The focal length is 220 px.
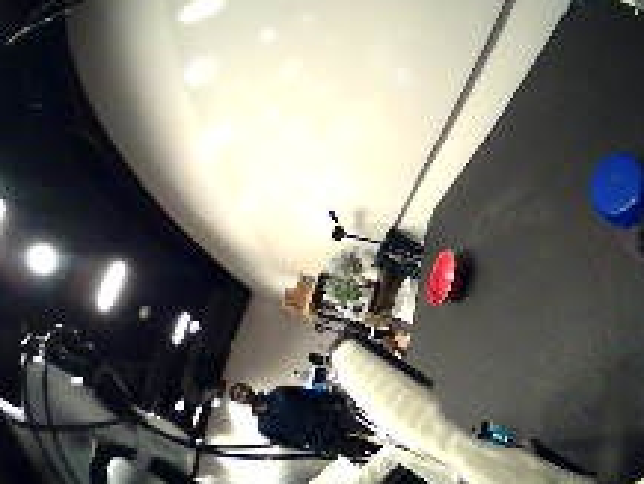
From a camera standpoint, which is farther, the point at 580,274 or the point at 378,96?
the point at 378,96

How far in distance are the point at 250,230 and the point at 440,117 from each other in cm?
190.5

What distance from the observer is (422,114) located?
695 millimetres

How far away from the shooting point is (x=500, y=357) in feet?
1.038

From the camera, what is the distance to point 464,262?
592mm

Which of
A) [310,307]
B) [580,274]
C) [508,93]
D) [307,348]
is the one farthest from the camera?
[307,348]

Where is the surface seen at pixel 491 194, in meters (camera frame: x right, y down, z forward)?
(0.478, -0.135, 0.530)

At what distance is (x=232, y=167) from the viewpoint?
1.435 m

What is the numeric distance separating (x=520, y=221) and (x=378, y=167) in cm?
72.9

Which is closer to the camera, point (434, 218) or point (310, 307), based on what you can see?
point (434, 218)

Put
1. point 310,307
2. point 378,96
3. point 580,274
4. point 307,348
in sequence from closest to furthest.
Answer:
point 580,274
point 378,96
point 310,307
point 307,348

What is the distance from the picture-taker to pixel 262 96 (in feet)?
2.940

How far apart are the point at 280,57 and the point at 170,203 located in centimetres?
238.8

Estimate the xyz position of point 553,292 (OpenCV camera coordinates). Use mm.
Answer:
(353, 88, 237)

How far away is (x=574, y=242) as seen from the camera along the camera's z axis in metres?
0.212

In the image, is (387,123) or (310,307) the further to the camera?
(310,307)

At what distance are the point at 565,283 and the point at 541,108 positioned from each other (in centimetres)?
43.4

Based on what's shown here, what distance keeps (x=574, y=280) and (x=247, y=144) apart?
1.400m

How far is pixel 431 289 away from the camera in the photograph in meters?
0.659

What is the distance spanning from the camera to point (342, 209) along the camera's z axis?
141.1cm

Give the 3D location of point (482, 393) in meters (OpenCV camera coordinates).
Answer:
(0.291, 0.305, 0.323)

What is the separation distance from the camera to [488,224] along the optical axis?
0.510 metres

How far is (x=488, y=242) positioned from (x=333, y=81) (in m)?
0.753
